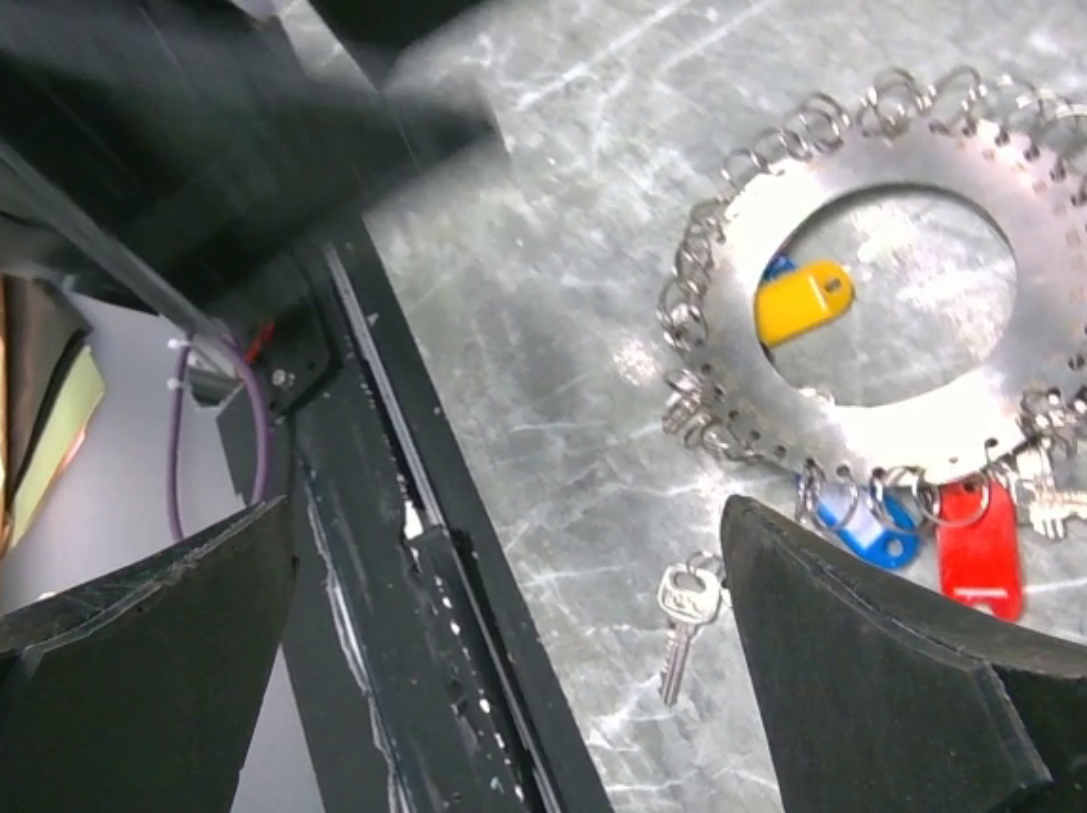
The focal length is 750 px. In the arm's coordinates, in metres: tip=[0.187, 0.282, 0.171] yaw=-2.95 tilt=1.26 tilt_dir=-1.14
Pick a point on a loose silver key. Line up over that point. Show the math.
Loose silver key: pixel (680, 624)
Where the gripper would land: (776, 577)
Error right in the picture ≈ -0.039 m
Error up in the picture ≈ -0.016 m
Picture right, in the arm's axes = (cos(yaw), sin(yaw)) = (cos(-2.95), sin(-2.95)) = (-0.982, -0.190)
Picture up, in the arm's axes = (-sin(yaw), cos(yaw)) = (0.190, -0.982)
Move = error right × picture right + error up × picture up = -0.039 × (-0.982, -0.190) + (-0.016) × (0.190, -0.982) = (0.035, 0.023) m
Goal = tip + move = (0.187, 0.282) + (0.035, 0.023) = (0.222, 0.305) m
Length of the move = √(0.035² + 0.023²) = 0.042 m
Lined up already (within 0.02 m)? 0.042 ≥ 0.02, so no
